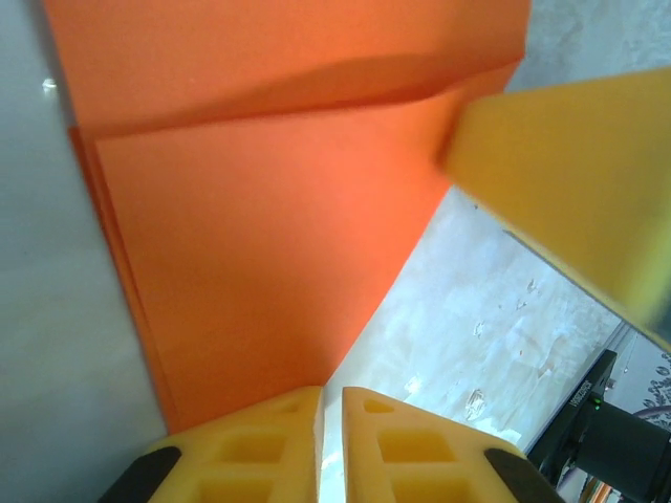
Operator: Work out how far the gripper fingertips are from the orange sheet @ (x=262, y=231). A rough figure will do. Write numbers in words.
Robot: Five centimetres
